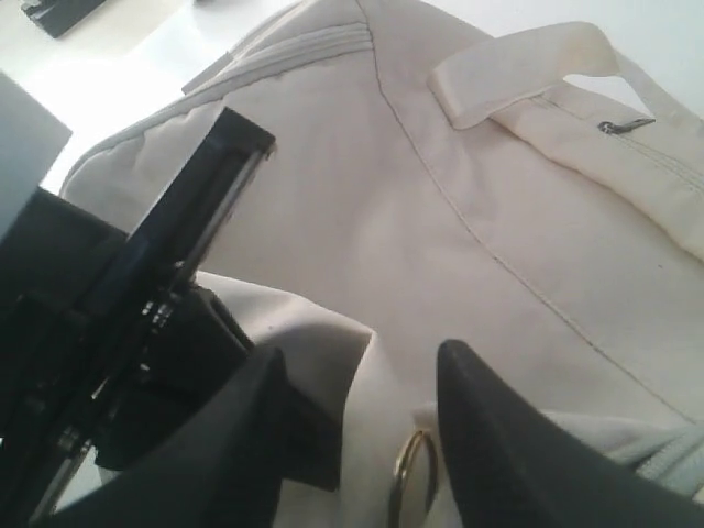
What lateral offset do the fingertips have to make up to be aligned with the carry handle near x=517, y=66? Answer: Right by 10.5 centimetres
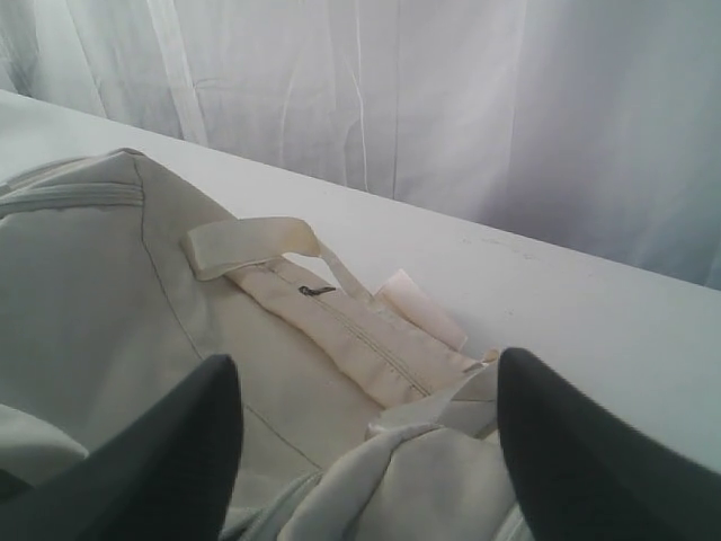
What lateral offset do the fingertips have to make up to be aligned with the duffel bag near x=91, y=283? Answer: Left by 18.7 centimetres
